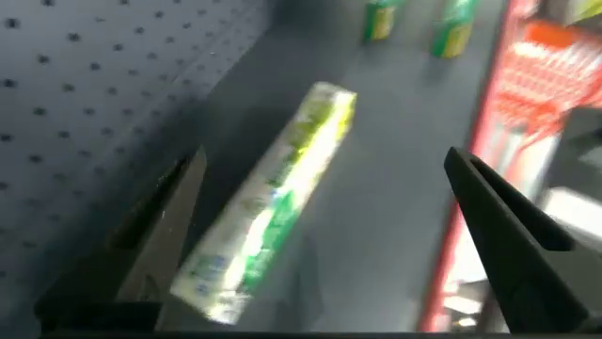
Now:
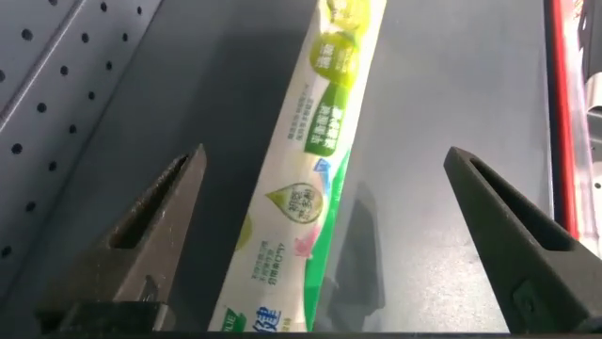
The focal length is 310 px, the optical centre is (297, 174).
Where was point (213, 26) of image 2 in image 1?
[248, 102]
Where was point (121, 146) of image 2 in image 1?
[171, 161]
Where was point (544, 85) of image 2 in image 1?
hidden
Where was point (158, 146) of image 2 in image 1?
hidden
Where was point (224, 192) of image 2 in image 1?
[222, 202]
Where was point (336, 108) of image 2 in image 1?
[290, 163]
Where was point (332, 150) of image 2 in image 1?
[281, 184]
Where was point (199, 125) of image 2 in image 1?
[221, 159]
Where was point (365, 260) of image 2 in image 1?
[296, 264]
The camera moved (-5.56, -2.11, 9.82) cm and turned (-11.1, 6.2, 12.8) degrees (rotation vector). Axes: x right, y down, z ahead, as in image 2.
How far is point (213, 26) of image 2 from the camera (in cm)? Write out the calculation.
Match in image 1: (248, 102)
Lens distortion: small
Corrected for the turn = (248, 102) rotated by (11.1, -6.2, -12.8) degrees = (185, 51)
Parallax in x = 185 − 213 = -28 px
Pixels from centre = 185 − 297 = -112 px
Depth = (focal length × move right − pixels from centre × move ahead) ÷ parallax = (310 × (-5.56) − (-112) × 9.82) ÷ (-28) = (-1723.6 − (-1099.84)) ÷ (-28) = -623.76 ÷ (-28) = 22.3 cm
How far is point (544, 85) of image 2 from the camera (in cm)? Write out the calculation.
Match in image 1: hidden, so can't triangulate
Depth by eye ≈ 21.3 cm
